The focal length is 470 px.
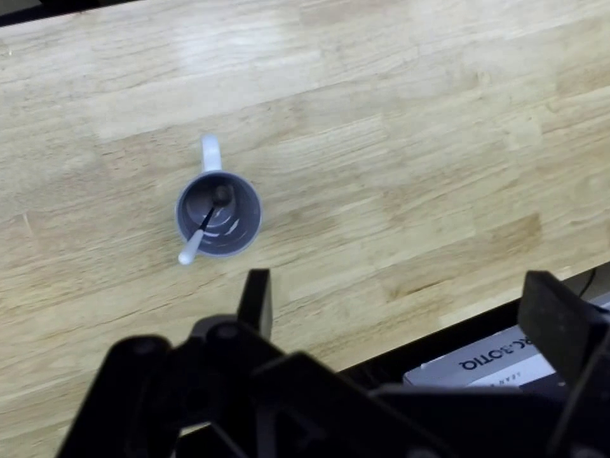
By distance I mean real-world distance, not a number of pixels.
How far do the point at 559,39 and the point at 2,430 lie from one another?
884mm

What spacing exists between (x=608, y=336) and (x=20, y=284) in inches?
22.58

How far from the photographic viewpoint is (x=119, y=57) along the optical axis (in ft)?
1.715

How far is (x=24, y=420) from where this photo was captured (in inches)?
21.66

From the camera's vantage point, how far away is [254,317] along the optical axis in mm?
126

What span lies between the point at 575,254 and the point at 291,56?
53.2 centimetres

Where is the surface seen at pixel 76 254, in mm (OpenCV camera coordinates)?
(-262, 30, 539)

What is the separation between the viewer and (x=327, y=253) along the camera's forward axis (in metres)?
0.619

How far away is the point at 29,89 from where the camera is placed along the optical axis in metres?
0.504

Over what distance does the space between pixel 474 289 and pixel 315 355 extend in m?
0.257

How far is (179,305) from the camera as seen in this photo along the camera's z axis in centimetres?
57.8

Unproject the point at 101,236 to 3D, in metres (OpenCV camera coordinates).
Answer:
(-0.236, 0.009, 0.543)

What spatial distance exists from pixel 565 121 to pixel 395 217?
304mm

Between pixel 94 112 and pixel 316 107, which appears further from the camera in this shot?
pixel 316 107

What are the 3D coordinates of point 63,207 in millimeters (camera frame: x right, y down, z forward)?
(-271, -25, 529)

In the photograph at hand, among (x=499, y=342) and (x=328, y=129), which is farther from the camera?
(x=499, y=342)

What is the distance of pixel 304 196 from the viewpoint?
0.600m

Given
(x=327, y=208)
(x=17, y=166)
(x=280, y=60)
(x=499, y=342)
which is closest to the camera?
(x=17, y=166)

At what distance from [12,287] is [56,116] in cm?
19.6

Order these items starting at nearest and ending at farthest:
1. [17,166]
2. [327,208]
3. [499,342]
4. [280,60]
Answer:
[17,166] < [280,60] < [327,208] < [499,342]

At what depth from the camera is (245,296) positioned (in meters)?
0.137

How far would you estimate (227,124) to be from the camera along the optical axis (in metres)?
0.562

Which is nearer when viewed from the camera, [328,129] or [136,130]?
[136,130]
